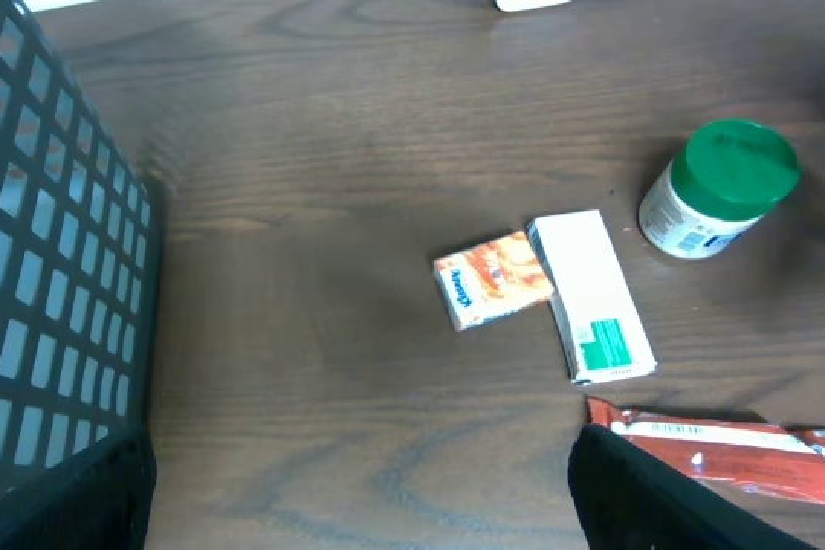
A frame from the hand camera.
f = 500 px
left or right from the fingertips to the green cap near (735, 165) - Right.
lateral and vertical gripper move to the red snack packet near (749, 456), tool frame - 0.252 meters right, 0.173 meters down.
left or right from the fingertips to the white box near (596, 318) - Right.
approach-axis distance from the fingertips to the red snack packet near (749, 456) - 0.164 meters.
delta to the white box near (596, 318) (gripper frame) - 0.165 meters right, 0.107 meters down, 0.227 meters forward.
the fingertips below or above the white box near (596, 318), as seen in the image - Below.
